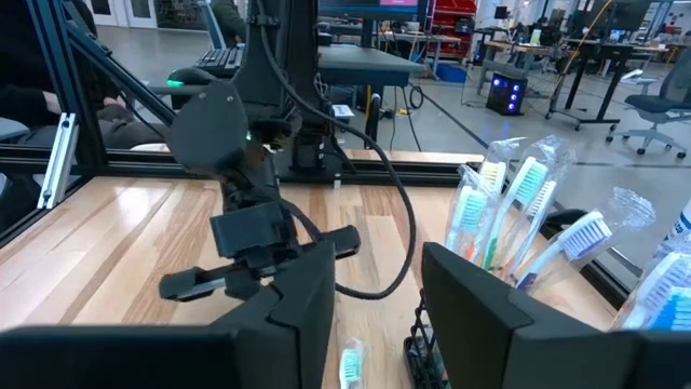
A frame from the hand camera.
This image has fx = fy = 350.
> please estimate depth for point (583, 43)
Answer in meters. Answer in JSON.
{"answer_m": 4.158}
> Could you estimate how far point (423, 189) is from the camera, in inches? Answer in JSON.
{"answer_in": 25.2}
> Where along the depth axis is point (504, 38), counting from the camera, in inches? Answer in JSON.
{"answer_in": 191.1}
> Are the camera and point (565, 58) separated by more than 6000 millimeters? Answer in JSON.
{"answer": false}
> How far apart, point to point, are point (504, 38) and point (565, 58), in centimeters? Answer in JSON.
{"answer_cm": 82.8}
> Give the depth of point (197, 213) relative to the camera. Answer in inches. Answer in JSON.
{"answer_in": 20.3}
